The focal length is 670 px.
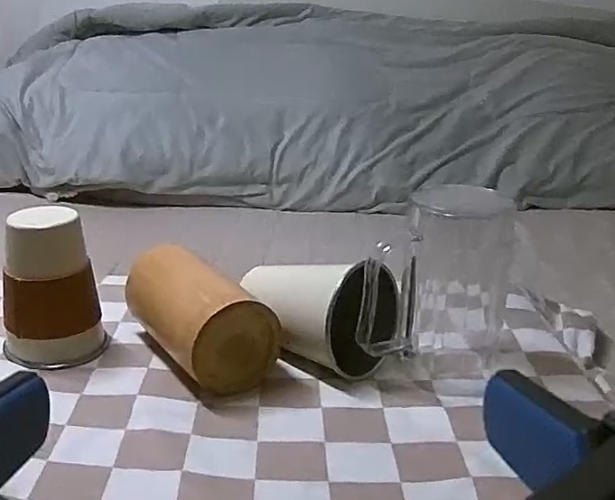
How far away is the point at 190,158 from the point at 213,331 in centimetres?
77.8

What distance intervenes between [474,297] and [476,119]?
879mm

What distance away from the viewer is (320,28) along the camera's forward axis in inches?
54.38

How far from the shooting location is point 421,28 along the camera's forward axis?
4.591 feet

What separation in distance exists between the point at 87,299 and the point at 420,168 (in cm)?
82.2

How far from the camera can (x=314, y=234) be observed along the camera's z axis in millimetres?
1026

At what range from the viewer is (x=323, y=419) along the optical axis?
1.341ft

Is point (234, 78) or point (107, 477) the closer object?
point (107, 477)

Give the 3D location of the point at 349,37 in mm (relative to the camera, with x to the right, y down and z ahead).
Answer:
(90, -447, 1366)

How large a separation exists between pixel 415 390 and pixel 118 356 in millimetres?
213

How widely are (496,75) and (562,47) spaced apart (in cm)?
20.5

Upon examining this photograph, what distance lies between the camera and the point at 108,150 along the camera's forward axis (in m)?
1.132

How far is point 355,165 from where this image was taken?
1173 millimetres

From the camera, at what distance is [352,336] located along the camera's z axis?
1.464 feet

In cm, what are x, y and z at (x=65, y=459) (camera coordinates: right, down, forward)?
(-13.6, 12.1, 35.3)

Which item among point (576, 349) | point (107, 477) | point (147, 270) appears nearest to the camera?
point (107, 477)

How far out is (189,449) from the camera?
0.372 m

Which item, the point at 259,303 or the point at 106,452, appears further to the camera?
the point at 259,303

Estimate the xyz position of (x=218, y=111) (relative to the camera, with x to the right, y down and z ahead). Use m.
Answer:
(-0.160, -0.249, 1.185)

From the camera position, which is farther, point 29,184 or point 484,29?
point 484,29

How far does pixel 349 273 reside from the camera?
442mm

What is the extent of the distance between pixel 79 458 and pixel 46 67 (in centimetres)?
105.2

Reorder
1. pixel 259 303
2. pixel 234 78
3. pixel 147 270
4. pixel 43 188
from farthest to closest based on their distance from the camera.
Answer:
pixel 234 78 → pixel 43 188 → pixel 147 270 → pixel 259 303
